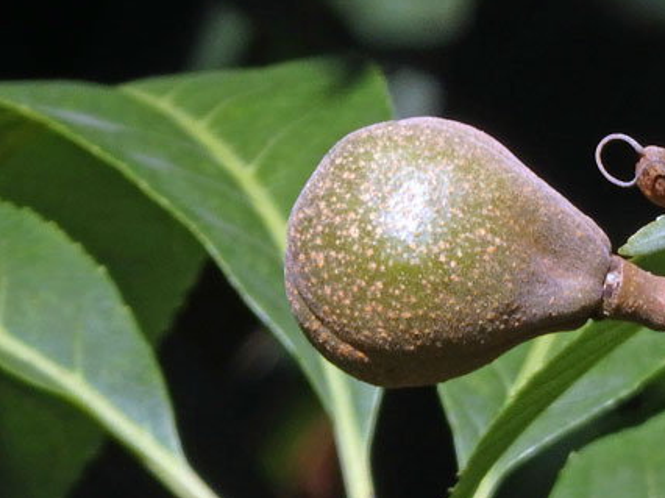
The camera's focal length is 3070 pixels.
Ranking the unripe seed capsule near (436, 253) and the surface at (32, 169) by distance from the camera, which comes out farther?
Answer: the surface at (32, 169)
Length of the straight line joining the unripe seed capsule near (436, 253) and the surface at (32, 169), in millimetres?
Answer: roughly 281 millimetres
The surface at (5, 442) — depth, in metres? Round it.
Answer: roughly 0.65 metres
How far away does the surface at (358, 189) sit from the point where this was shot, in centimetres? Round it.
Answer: roughly 41 centimetres
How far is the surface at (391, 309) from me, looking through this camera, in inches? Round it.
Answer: roughly 16 inches
